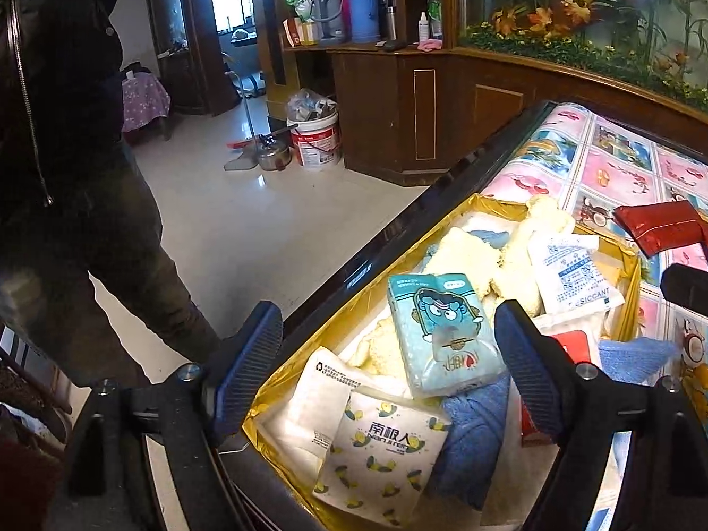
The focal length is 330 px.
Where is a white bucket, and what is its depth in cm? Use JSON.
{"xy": [316, 140], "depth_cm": 184.6}
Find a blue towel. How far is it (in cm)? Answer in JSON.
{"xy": [463, 469], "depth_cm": 13.2}
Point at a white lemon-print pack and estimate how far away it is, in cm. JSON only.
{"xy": [387, 445], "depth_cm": 13.1}
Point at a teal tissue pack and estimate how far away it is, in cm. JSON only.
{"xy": [449, 349], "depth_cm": 15.5}
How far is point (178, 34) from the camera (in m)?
3.115
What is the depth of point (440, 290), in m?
0.197
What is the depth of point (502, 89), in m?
1.311
